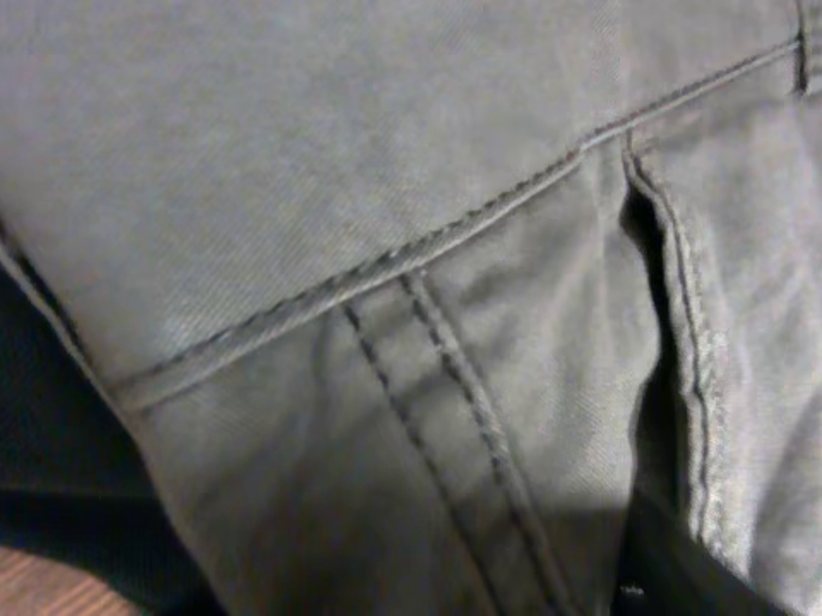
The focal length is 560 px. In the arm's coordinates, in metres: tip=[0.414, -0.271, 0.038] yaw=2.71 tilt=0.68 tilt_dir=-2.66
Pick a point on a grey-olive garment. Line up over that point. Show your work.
Grey-olive garment: at (309, 187)
Where the gripper would land: (476, 509)
Error right in the image ≈ -0.033 m
Error up in the image ≈ 0.047 m
Image right, in the arm's axes = (cos(yaw), sin(yaw)) = (cos(2.71), sin(2.71)) = (-0.908, 0.418)
Image up, in the arm's axes = (-sin(yaw), cos(yaw)) = (-0.418, -0.908)
Move = error right × image right + error up × image up = -0.033 × (-0.908, 0.418) + 0.047 × (-0.418, -0.908) = (0.010, -0.056) m
New position = tip + move = (0.414, -0.271) + (0.010, -0.056) = (0.424, -0.327) m
Distance to move = √(0.010² + (-0.056)²) = 0.057 m
Lined up before the move (within 0.02 m)? 0.057 ≥ 0.02, so no
